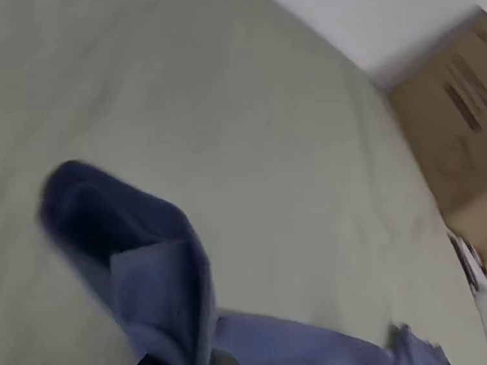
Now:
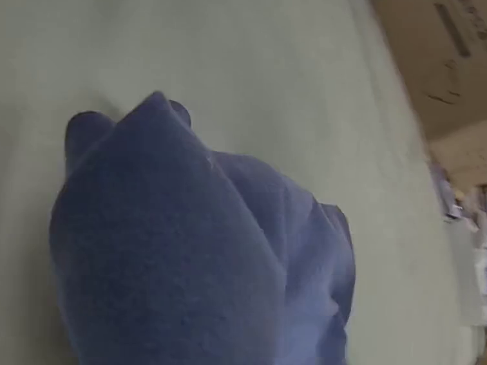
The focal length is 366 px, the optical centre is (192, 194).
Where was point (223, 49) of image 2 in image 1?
[176, 135]
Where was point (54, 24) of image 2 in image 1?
[51, 117]
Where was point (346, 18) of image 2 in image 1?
[339, 111]
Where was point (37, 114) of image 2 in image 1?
[32, 161]
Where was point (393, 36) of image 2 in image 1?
[410, 124]
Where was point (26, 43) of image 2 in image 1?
[33, 126]
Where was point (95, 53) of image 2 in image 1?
[74, 134]
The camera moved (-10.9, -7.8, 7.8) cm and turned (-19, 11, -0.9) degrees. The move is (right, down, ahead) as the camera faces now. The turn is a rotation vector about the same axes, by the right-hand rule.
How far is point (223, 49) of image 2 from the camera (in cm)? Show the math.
Match in image 1: (176, 135)
Lens distortion: too large to triangulate
Depth: about 25.9 cm
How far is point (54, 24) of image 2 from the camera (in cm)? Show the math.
Match in image 1: (51, 117)
Lens distortion: too large to triangulate
Depth: about 16.1 cm
